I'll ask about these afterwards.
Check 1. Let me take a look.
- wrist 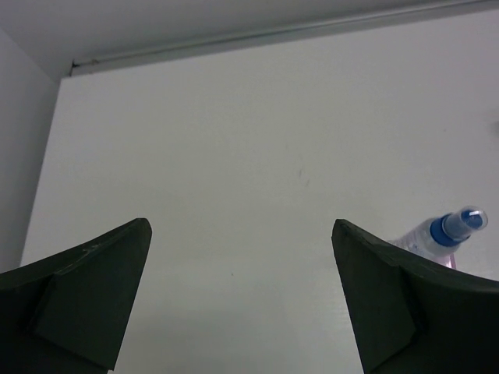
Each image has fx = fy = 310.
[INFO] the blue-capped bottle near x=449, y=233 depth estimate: 21 centimetres
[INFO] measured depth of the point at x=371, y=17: 47 centimetres
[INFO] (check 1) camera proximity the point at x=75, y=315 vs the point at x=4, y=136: the point at x=75, y=315
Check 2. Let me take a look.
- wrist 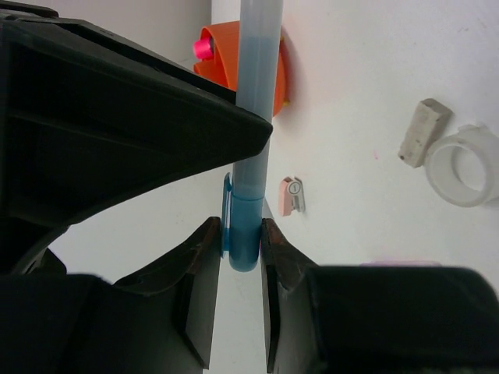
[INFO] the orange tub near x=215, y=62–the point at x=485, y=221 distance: 36 centimetres
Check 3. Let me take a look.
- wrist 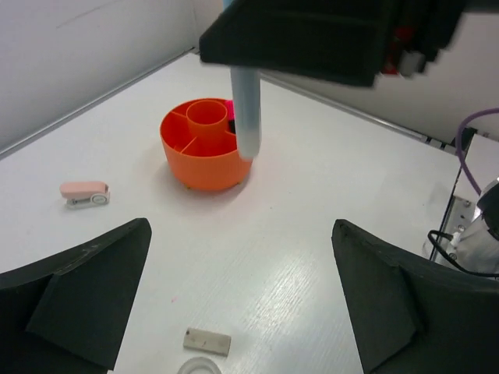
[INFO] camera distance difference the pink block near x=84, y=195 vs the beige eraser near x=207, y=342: 11 centimetres
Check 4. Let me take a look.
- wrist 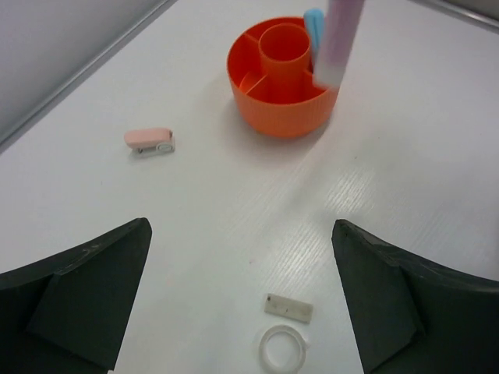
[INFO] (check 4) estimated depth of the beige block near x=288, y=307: 35 centimetres
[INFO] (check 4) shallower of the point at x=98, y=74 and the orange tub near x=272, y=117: the orange tub near x=272, y=117
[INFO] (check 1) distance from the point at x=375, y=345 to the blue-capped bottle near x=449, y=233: 15 centimetres
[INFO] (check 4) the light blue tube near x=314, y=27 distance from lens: 35 centimetres
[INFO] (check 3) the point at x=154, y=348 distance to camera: 35 centimetres
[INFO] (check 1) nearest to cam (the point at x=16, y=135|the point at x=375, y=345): the point at x=375, y=345
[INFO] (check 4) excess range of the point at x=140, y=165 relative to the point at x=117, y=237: 34 centimetres
